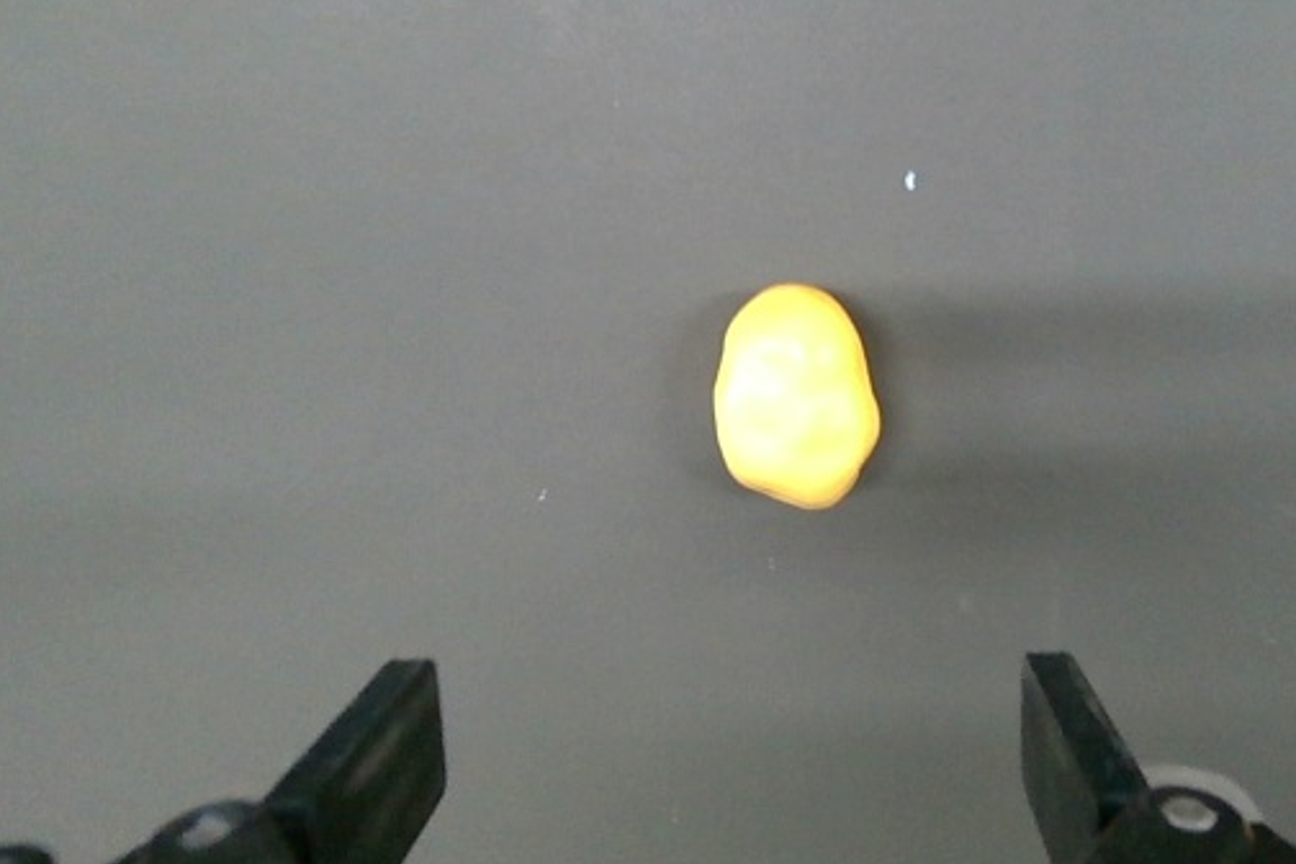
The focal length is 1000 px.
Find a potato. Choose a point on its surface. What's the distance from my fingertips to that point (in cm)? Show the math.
Where the fingertips would meet: at (734, 722), depth ≈ 16.4 cm
Potato: at (795, 397), depth ≈ 39.6 cm
Ahead = object depth − fingertip depth = 39.6 − 16.4 = 23.2 cm
Right of the fingertips ≈ 1.0 cm
Down from the fingertips ≈ -4.2 cm
Distance = √(ahead² + right² + down²) = √(23.2² + 1.0² + (-4.2)²) = 23.6 cm
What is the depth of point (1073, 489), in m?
0.461
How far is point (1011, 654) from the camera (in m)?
0.482
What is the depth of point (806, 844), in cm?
50.8
